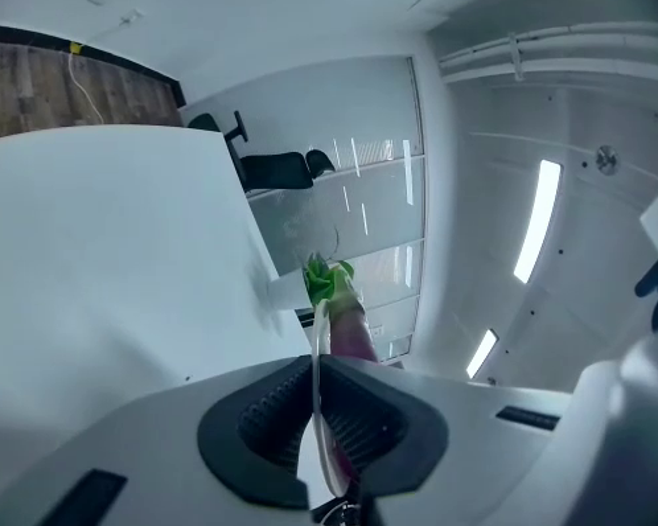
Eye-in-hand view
Tell me how far into the scene pixel (365, 136) sits, measured from the camera. [m] No need to be exact.
1.8
Pixel (407, 348): less than 6.2 meters from camera? (yes/no)
yes
Relative to the camera, is pixel (439, 304) farther off than pixel (161, 381)? (yes/no)
yes
Give me the depth of pixel (434, 362). [m] No need to be exact.
4.1
